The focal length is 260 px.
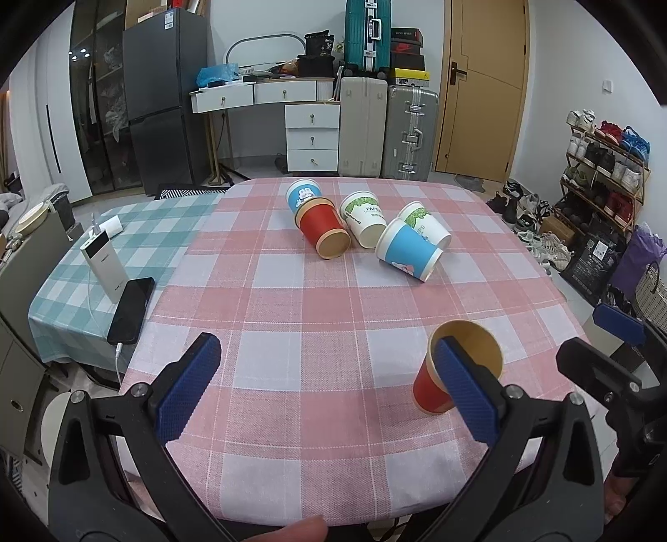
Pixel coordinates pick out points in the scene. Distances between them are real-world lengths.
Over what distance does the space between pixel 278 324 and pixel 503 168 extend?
2.755 meters

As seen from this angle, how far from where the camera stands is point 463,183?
201.0 centimetres

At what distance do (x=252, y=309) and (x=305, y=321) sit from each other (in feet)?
0.249

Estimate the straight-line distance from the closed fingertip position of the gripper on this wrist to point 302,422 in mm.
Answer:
160

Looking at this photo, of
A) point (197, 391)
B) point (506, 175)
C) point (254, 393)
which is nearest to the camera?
point (197, 391)

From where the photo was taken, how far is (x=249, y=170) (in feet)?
6.832

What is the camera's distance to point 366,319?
332mm

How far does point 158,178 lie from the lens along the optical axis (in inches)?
68.94

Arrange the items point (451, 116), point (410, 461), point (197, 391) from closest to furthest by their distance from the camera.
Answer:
point (197, 391)
point (410, 461)
point (451, 116)

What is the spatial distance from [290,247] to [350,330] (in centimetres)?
20.0

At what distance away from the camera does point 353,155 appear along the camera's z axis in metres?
1.662

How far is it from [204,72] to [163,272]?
188.0 centimetres

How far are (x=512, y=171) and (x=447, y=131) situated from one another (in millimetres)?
937

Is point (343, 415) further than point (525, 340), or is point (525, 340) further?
point (525, 340)

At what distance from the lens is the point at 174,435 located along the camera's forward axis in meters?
0.062

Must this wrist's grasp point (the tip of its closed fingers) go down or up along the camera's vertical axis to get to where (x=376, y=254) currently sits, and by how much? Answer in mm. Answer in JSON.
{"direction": "up", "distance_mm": 49}

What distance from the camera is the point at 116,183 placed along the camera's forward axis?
183.6 cm

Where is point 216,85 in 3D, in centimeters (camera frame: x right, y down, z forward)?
(-80.8, -130.5, 142.0)

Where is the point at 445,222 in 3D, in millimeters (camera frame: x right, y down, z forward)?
(271, -95, 537)

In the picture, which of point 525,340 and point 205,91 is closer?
point 525,340

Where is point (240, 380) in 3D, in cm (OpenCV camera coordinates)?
(-9.8, 13.2, 25.8)

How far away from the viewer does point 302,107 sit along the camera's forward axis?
1.475 m

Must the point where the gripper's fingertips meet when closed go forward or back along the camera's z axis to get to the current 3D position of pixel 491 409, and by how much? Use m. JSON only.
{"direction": "back", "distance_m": 0.071}

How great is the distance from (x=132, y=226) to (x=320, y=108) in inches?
52.99

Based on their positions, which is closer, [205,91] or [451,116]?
[205,91]

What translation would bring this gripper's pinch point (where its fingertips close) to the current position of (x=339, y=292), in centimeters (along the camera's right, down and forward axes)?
(1.8, 0.7, 23.9)

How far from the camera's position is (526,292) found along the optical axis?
364mm
